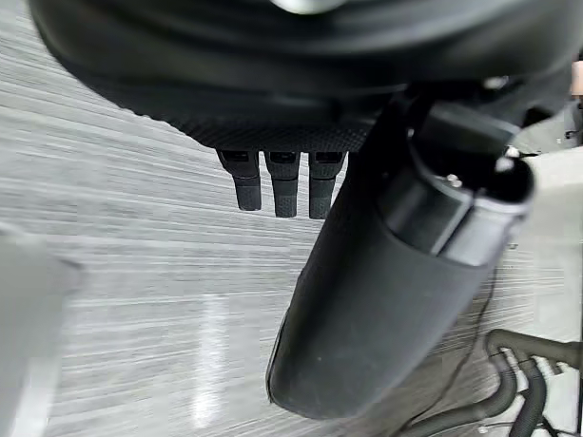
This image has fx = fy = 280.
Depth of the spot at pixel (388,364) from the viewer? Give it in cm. 6.5 cm
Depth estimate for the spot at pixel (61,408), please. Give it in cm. 48.2 cm
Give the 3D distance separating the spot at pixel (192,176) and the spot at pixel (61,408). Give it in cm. 48.3 cm
